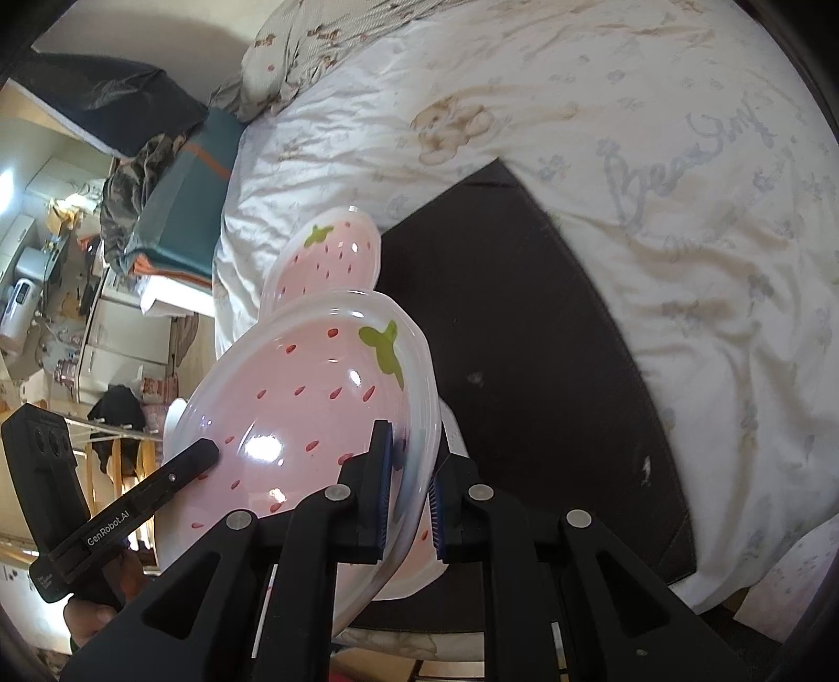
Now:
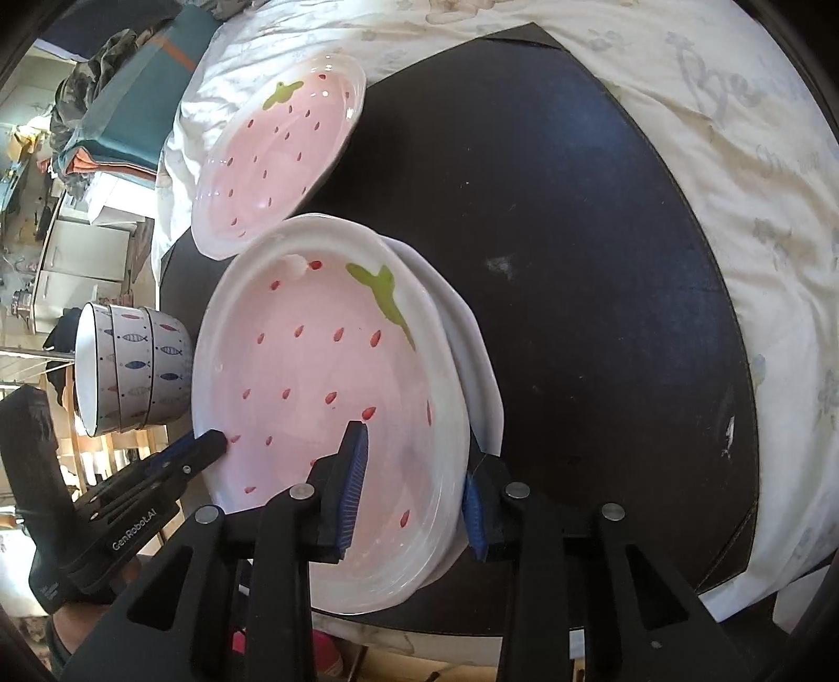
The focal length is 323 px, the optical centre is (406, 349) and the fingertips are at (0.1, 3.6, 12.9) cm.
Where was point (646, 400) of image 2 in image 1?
[577, 450]
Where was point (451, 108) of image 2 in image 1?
[440, 255]
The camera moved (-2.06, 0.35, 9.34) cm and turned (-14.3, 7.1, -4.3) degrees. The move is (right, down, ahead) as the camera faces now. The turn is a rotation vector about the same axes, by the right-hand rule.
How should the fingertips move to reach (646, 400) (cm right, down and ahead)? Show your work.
In image 1: (577, 450)
Lens distortion: too large to triangulate
Depth by eye ≈ 11.2 cm
Right of the camera ≈ 10.5 cm
Down from the camera ≈ 2.2 cm
Offset = (right, down, depth) − fingertips = (10.5, 2.2, 11.2) − (0.1, 3.6, 12.9) = (10.4, -1.4, -1.7) cm
Between the fingers? no
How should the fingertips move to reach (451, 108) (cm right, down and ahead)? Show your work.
In image 1: (440, 255)
Lens distortion: too large to triangulate
Depth by eye ≈ 16.2 cm
Right of the camera ≈ 2.8 cm
Down from the camera ≈ -15.3 cm
Offset = (right, down, depth) − fingertips = (2.8, -15.3, 16.2) − (0.1, 3.6, 12.9) = (2.7, -18.9, 3.3) cm
Between the fingers? no
